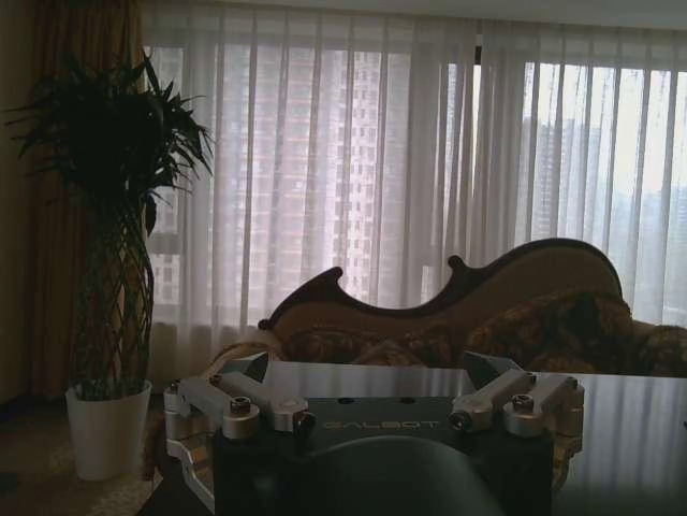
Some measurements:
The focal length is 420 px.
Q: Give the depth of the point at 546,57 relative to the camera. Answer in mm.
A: 2528 millimetres.
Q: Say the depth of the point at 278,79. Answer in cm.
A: 245.3 centimetres.
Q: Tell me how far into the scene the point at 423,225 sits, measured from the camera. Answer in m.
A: 2.524 metres.
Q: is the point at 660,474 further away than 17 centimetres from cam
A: Yep.
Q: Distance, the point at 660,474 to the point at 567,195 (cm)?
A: 249.2 centimetres.
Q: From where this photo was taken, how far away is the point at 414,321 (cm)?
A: 186.6 centimetres.
